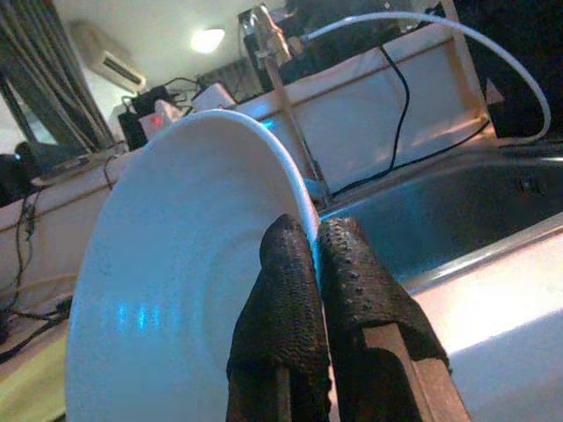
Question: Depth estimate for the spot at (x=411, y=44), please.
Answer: 64.9 cm

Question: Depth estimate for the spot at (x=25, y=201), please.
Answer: 65.8 cm

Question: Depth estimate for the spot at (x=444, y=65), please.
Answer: 67.6 cm

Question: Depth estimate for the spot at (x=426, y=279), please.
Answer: 25.2 cm

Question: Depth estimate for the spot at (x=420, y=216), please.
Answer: 61.1 cm

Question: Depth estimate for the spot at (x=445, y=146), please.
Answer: 69.9 cm

